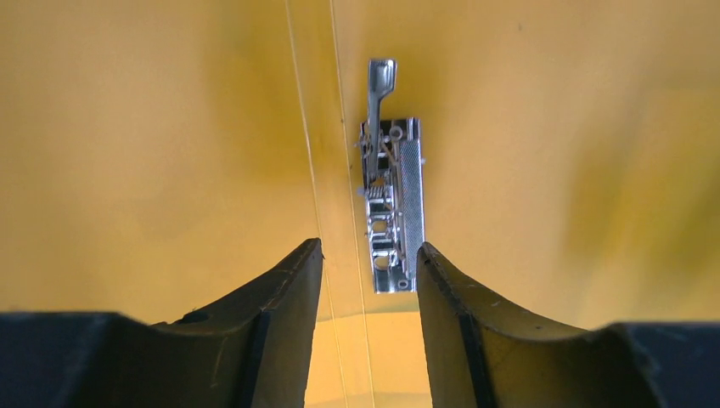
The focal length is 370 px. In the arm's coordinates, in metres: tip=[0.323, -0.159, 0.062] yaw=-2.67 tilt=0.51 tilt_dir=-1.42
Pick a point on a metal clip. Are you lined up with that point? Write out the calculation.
Metal clip: pixel (388, 136)
Where the gripper would land: (350, 207)
Offset right in the picture ~ 0.017 m
Offset up in the picture ~ 0.038 m
Picture right, in the arm's axes = (cos(yaw), sin(yaw)) = (cos(-2.67), sin(-2.67)) = (-0.891, -0.454)
Picture up, in the arm's axes = (-sin(yaw), cos(yaw)) = (0.454, -0.891)
Move = offset right * picture right + offset up * picture up = 0.017 * (-0.891, -0.454) + 0.038 * (0.454, -0.891) = (0.002, -0.042) m
Target = tip + move = (0.323, -0.159) + (0.002, -0.042) = (0.325, -0.201) m
Distance to move = sqrt(0.002**2 + (-0.042)**2) = 0.042 m
Lined up (within 0.02 m)? 0.042 >= 0.02, so no
